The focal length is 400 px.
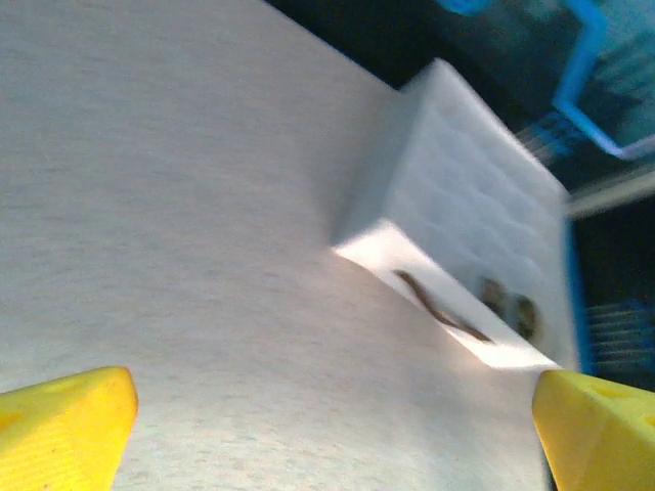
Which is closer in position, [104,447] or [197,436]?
[104,447]

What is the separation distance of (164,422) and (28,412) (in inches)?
12.10

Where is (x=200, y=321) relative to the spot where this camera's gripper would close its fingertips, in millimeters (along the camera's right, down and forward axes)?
(-123, 39, 286)

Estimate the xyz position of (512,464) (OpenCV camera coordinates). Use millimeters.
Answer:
(264, 314, 563)

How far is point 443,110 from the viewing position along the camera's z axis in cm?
57.2

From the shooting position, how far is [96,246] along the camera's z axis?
0.349m

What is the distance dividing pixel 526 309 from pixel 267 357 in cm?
34.1

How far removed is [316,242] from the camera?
1.592 ft

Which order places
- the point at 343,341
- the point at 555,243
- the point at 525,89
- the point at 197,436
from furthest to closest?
the point at 525,89, the point at 555,243, the point at 343,341, the point at 197,436

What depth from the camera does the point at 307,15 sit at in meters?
0.594

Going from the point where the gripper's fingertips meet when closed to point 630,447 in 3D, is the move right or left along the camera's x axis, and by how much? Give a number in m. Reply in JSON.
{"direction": "right", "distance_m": 0.048}

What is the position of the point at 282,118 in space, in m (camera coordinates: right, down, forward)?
(-0.058, -0.164, 0.516)

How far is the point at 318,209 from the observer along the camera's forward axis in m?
0.504

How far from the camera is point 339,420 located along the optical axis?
431 millimetres

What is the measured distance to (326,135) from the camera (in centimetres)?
55.1

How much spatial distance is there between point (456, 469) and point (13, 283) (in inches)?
20.50

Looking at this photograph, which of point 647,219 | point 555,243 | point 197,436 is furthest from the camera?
point 647,219

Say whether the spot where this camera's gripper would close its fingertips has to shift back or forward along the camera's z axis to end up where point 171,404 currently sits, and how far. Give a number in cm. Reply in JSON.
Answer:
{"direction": "forward", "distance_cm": 25.1}

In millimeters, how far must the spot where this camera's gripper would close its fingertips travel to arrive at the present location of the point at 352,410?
383

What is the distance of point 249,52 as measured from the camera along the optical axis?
51.7 centimetres

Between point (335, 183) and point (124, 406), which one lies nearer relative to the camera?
point (124, 406)

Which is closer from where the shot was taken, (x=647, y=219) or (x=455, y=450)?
(x=455, y=450)

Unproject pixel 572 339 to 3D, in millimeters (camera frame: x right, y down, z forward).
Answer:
(477, 183, 768)

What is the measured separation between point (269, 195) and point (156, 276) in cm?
16.0

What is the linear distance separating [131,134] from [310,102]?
24.9 centimetres

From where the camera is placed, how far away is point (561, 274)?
581 mm

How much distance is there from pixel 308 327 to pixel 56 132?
31.0 centimetres
